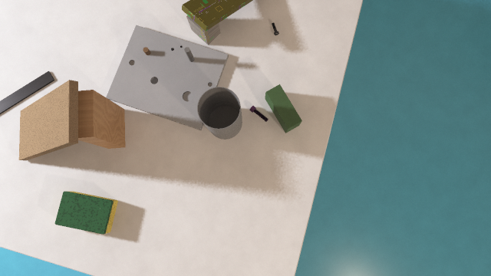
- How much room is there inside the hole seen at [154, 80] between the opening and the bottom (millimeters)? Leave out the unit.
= 9
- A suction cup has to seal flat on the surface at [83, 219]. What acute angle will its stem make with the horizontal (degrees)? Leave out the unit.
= 90
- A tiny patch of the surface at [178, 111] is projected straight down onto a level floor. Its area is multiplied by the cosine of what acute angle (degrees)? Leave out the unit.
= 0
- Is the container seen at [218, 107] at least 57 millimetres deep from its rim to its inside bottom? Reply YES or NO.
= YES
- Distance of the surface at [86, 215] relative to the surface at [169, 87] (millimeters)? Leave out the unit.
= 297
